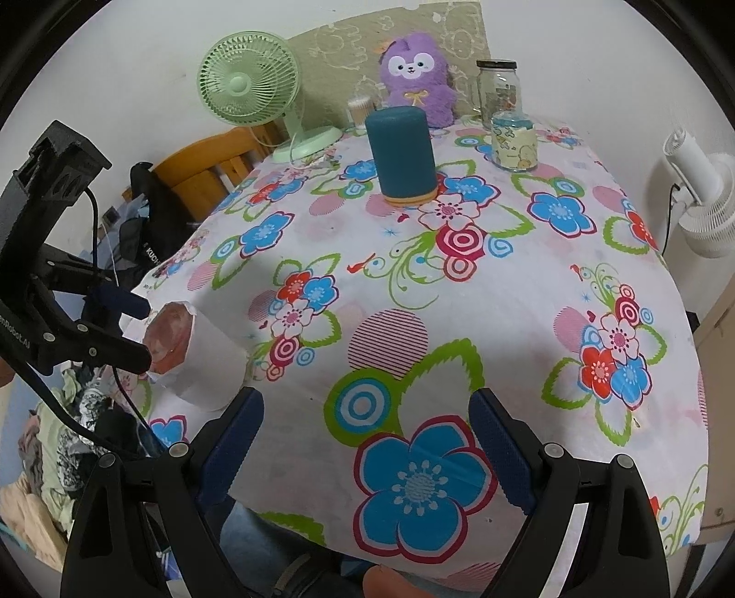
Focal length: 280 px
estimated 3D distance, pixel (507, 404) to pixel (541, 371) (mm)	33
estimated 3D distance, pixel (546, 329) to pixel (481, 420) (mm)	115
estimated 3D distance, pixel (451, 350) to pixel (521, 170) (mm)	274
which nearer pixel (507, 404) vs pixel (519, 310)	pixel (507, 404)
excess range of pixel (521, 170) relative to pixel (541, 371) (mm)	134
